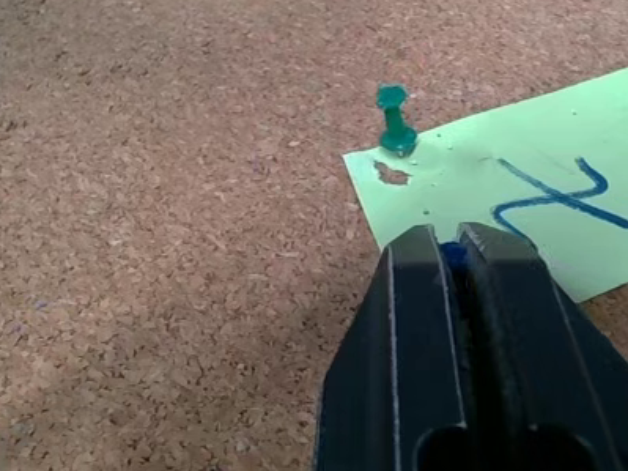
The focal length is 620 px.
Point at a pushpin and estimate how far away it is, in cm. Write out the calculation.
Position in the image: (398, 139)
Opposite edges: (396, 85), (398, 156)
Span in the image = sqrt((398 - 396)^2 + (156 - 85)^2) = 71 px
True span ≈ 1.4 cm
Distance = focal length * true span / span in the image = 620 * 1.4 / 71 = 12.2 cm
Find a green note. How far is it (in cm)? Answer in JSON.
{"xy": [613, 170], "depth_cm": 12.4}
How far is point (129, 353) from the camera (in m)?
0.103
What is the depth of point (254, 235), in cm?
11.8
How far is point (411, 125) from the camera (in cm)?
13.8
